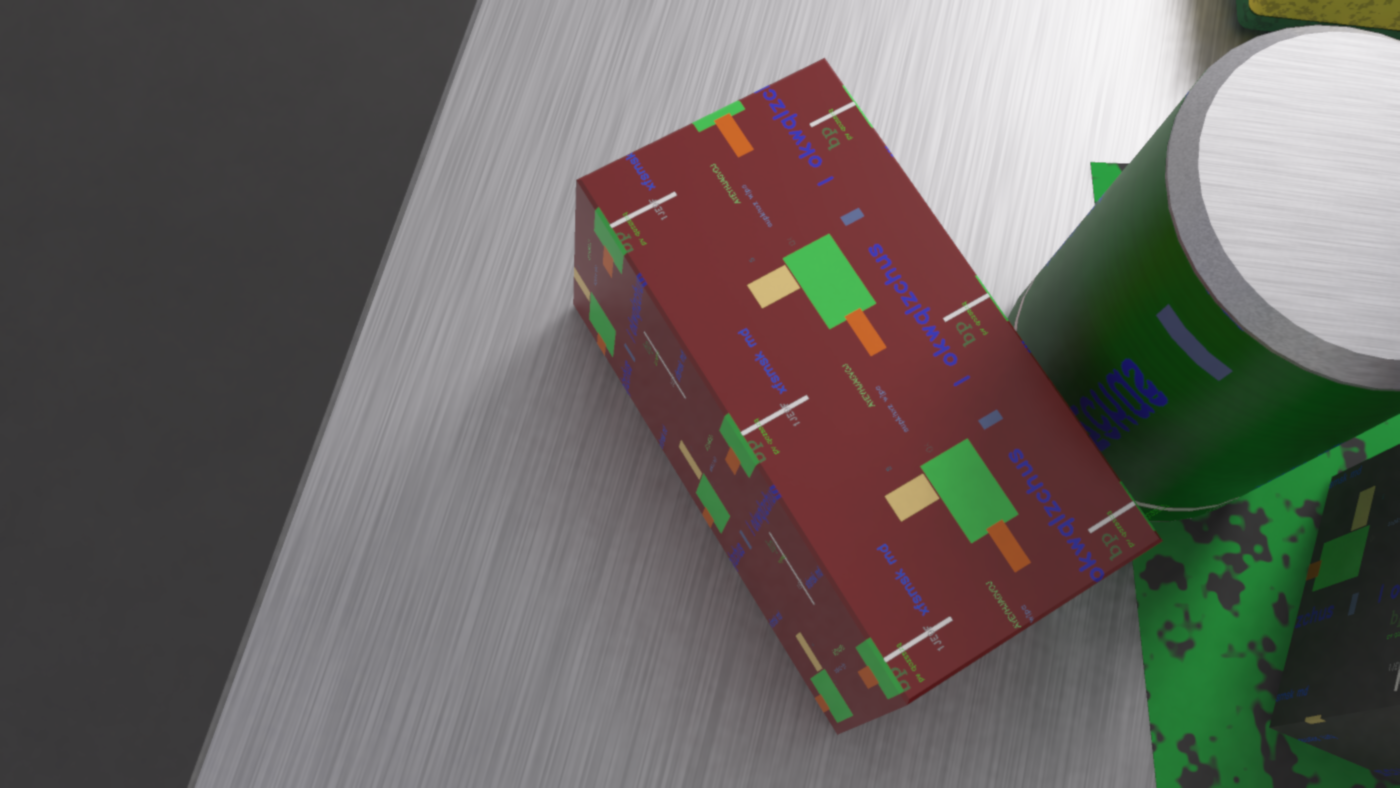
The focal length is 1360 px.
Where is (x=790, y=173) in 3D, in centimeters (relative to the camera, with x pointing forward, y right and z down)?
(28.3, 1.9, -4.6)

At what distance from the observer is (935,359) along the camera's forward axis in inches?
10.76

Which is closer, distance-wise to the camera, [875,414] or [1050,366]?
[875,414]

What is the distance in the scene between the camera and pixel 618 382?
1.109 ft

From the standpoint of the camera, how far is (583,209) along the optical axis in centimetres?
28.6

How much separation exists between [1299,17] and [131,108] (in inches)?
41.70

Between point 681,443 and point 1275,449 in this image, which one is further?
point 681,443

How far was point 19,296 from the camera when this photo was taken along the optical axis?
1130 millimetres

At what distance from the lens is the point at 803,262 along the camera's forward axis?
0.909 feet

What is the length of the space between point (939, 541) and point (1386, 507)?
0.403 ft

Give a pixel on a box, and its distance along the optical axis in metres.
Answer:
(842, 395), 0.269 metres

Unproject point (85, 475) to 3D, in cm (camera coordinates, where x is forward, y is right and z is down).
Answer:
(108.8, -49.1, 6.5)

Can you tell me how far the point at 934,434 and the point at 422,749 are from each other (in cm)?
13.5

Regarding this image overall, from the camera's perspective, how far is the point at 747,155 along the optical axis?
0.284 m

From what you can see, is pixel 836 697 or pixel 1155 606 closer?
pixel 836 697

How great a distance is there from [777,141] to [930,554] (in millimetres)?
92

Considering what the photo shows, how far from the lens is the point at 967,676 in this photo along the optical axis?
323 mm

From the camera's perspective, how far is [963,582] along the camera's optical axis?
0.259m
